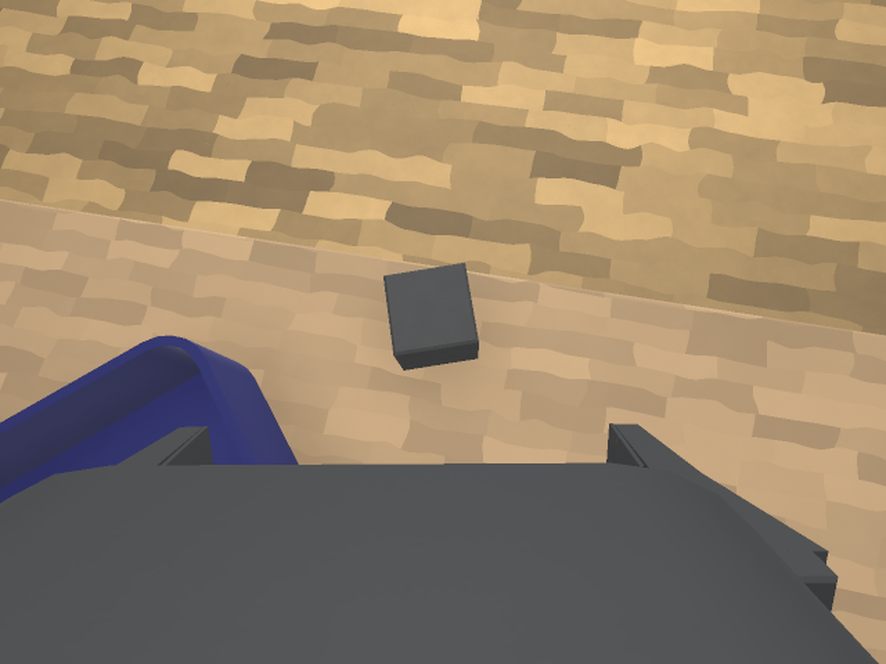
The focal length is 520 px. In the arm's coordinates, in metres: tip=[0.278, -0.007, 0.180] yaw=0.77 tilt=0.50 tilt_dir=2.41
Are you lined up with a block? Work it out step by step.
Block: pixel (431, 317)
Spot straight below the gripper: (447, 465)
Error right in the image ≈ -0.005 m
Error up in the image ≈ 0.075 m
Image right, in the arm's axes = (cos(yaw), sin(yaw)) = (cos(0.77), sin(0.77)) = (0.718, 0.696)
Image up, in the arm's axes = (-sin(yaw), cos(yaw)) = (-0.696, 0.718)
Move = error right × image right + error up × image up = -0.005 × (0.718, 0.696) + 0.075 × (-0.696, 0.718) = (-0.056, 0.050) m
Target = tip + move = (0.278, -0.007) + (-0.056, 0.050) = (0.222, 0.043) m
Distance to move = √((-0.056)² + 0.050²) = 0.075 m
Lined up (within 0.02 m)? 0.075 ≥ 0.02, so no
